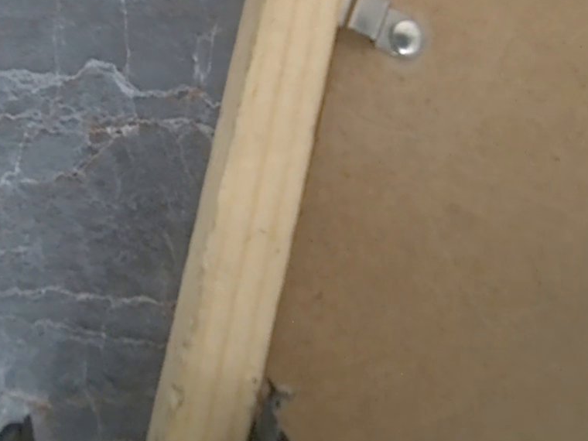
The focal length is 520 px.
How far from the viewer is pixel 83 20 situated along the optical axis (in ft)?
0.33

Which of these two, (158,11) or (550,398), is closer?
(158,11)

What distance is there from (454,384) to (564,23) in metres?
0.07

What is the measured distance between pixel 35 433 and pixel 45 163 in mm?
52

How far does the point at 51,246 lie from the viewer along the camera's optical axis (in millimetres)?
100

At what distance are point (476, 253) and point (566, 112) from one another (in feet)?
0.11

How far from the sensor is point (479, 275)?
12.6cm

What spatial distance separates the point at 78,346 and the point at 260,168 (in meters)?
0.05

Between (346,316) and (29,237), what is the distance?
0.218ft

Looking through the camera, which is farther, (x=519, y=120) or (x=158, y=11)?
(x=519, y=120)

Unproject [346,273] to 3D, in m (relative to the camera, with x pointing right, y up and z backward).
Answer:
(0.009, -0.010, -0.117)

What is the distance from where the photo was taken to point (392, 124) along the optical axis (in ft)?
0.39

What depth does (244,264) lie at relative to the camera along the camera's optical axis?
0.09 meters

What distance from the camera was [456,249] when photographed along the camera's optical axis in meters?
0.12

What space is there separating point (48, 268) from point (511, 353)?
0.316 ft

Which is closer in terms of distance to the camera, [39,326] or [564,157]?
[39,326]

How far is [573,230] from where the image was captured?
0.13 meters

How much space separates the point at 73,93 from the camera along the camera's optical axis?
100 millimetres

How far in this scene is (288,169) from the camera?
0.311 feet

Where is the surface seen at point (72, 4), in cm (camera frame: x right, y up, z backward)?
(-4.5, 4.2, -9.9)

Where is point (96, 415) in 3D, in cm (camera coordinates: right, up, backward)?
(-4.0, -3.8, -10.5)
